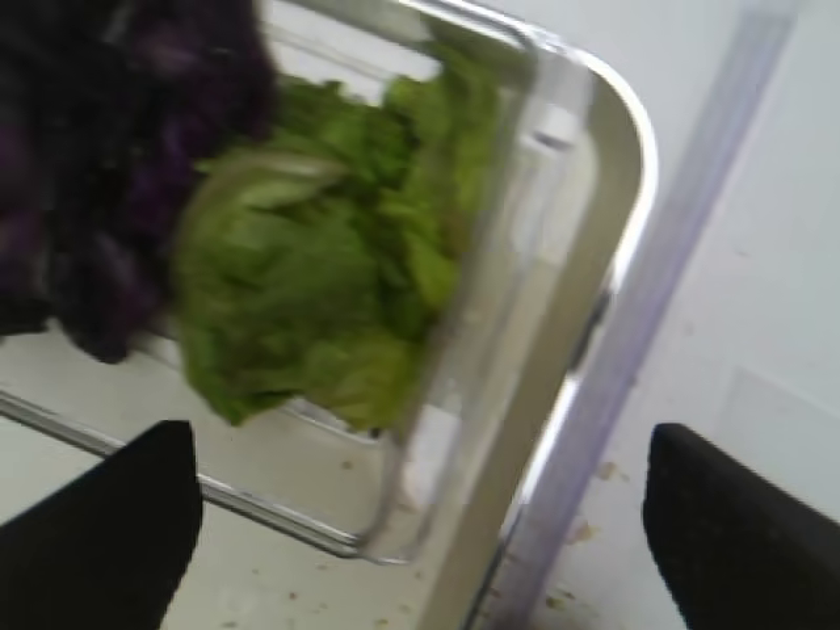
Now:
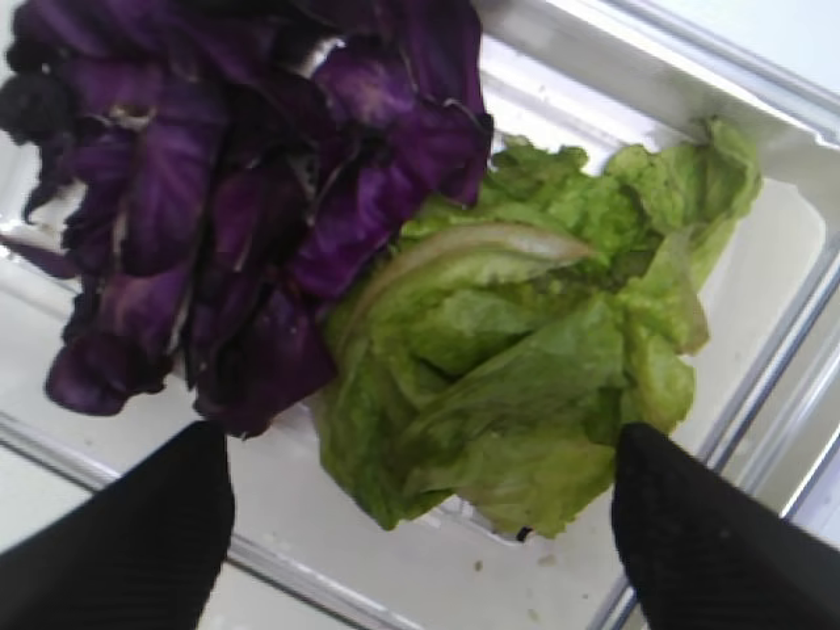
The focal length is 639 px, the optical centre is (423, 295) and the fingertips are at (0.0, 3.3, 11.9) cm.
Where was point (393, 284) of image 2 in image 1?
[196, 214]
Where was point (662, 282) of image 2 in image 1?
[418, 193]
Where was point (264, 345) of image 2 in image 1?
[103, 278]
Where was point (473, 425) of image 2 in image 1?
[300, 334]
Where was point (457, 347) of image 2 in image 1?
[257, 264]
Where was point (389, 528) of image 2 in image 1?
[236, 424]
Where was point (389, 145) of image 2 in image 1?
[179, 94]
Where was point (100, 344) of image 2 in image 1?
out of view
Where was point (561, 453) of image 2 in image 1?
[381, 352]
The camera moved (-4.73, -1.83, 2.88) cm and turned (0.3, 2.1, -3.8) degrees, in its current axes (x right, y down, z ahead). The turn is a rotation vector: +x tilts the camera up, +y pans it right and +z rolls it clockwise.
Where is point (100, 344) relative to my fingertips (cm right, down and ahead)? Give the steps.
Match in image 1: out of view, so can't triangulate
Depth by eye ~ 15.6 cm
Right of the camera = (x - centre x) * depth / focal length = (100 - 423) * 15.6 / 639 = -7.9 cm
Down from the camera = (y - centre y) * depth / focal length = (344 - 295) * 15.6 / 639 = 1.2 cm
From the fingertips = (right, down, depth) - fingertips = (-7.9, 1.2, 15.6) - (0.0, 3.3, 11.9) = (-7.9, -2.1, 3.7) cm
If I closed now, would that point be between the fingertips? no
